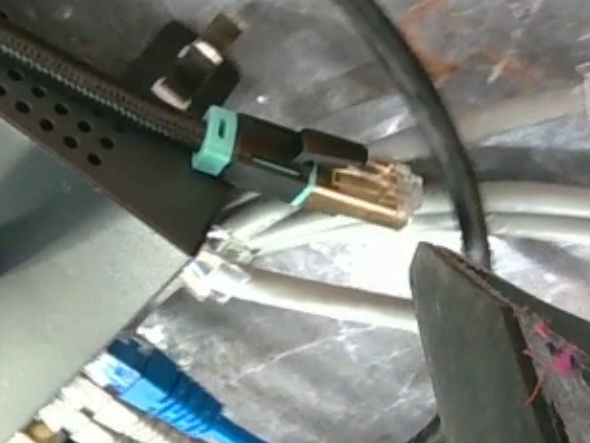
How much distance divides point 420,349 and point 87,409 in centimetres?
8.6

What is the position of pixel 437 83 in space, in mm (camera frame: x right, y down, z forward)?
(30, -29, 159)

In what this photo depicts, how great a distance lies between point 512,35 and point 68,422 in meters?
0.139

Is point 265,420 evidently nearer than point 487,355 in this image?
No

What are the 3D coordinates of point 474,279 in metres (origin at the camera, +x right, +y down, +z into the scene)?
(0.029, 0.009, 0.127)

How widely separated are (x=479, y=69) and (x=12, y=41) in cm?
9.2

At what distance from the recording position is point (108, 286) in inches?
5.49

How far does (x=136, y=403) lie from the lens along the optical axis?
0.181 meters

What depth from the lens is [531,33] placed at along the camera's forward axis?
0.151 meters

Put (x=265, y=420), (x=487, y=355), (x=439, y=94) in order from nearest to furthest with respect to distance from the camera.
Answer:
(x=487, y=355) < (x=439, y=94) < (x=265, y=420)

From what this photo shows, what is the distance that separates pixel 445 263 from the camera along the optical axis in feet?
0.452

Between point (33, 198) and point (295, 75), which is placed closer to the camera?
point (33, 198)

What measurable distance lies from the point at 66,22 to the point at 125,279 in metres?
0.066

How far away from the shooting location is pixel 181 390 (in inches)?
7.11

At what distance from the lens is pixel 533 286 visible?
0.184 m

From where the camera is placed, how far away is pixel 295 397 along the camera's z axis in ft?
0.718

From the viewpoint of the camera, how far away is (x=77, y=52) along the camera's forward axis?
0.551ft

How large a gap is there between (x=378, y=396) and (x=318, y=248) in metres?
0.051

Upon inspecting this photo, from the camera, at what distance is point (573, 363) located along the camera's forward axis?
9.2cm

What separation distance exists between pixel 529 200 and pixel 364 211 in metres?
0.051

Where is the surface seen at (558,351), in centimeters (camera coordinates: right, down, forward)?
(3.2, 1.6, 9.6)

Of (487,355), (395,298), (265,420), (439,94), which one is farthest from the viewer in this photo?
(265,420)

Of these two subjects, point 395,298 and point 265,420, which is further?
point 265,420
